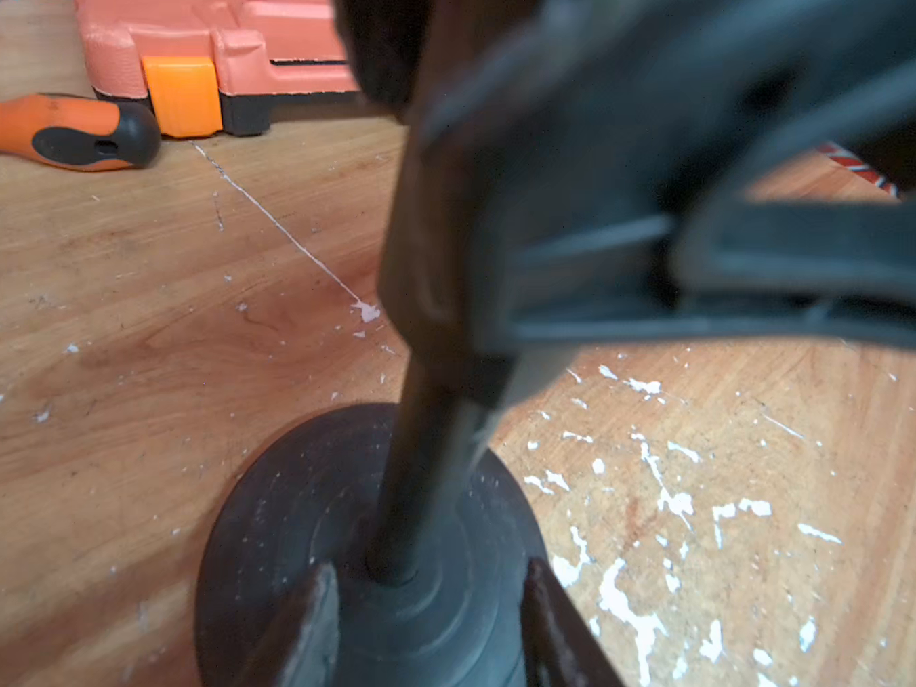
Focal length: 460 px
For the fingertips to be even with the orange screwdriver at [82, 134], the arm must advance 17.7 centimeters.
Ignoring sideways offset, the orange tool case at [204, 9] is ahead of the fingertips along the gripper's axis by 24.7 centimeters.
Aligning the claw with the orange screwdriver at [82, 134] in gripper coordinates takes 17.0 centimeters left and 6.4 centimeters up.
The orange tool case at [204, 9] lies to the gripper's left.
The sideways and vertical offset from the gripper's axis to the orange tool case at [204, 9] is 12.8 centimeters left and 12.0 centimeters up.
